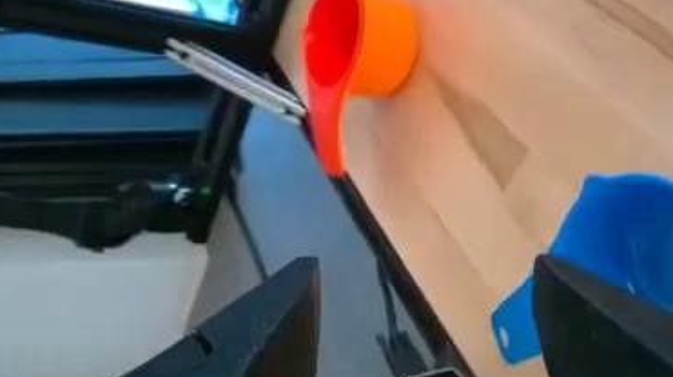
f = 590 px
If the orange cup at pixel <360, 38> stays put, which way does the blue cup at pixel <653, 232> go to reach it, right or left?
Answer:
left
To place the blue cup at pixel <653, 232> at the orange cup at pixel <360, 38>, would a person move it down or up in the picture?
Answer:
up
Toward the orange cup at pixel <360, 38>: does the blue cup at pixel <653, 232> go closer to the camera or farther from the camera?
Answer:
farther
